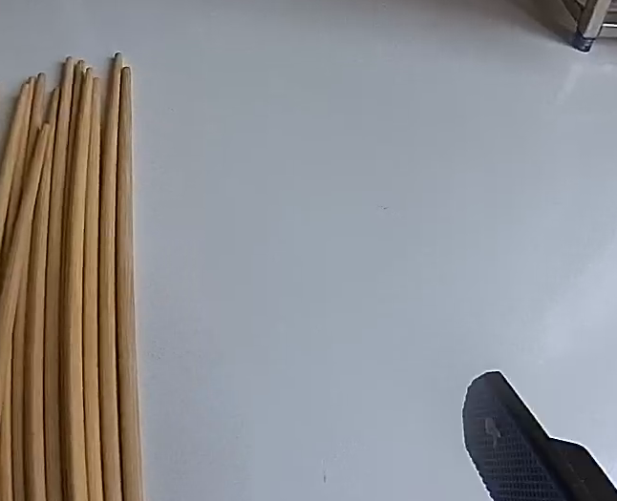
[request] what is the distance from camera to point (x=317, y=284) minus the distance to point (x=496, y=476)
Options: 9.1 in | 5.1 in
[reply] 5.1 in
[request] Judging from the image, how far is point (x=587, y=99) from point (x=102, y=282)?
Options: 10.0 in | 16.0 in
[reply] 10.0 in
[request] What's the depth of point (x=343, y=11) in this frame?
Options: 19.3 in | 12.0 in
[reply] 12.0 in
